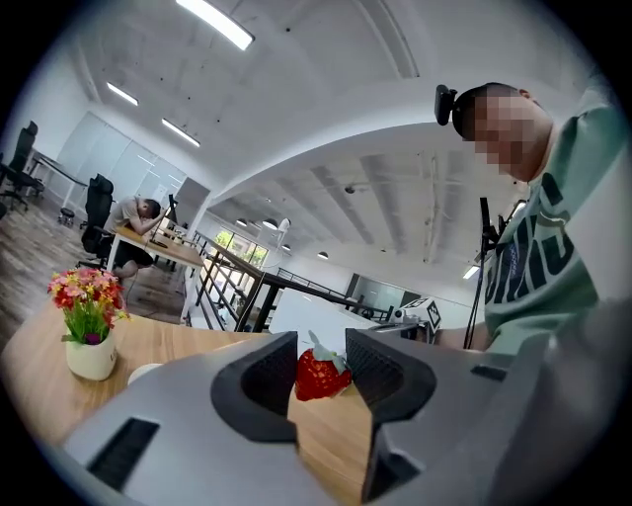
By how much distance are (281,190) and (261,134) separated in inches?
85.68

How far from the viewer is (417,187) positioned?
2.580m

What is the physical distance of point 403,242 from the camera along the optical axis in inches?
199.09

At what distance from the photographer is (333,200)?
4.447 m

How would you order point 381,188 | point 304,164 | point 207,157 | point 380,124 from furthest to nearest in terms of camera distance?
1. point 207,157
2. point 381,188
3. point 304,164
4. point 380,124

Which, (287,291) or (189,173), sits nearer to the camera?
(287,291)

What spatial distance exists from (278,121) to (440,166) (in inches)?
117.43

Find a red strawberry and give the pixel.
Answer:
(319,376)

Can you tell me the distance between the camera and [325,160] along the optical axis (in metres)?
1.272

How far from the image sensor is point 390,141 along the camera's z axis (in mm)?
834

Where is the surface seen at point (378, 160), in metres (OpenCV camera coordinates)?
(1.174, -1.841, 2.470)

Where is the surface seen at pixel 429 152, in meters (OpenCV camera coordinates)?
(1.666, -1.549, 1.656)

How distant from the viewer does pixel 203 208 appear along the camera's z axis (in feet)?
12.571

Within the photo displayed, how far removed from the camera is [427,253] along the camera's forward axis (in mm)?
4414

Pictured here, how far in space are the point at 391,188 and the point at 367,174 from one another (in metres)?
0.688

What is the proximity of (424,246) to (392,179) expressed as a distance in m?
2.718

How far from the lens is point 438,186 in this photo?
208.1 cm

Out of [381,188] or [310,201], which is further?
[310,201]
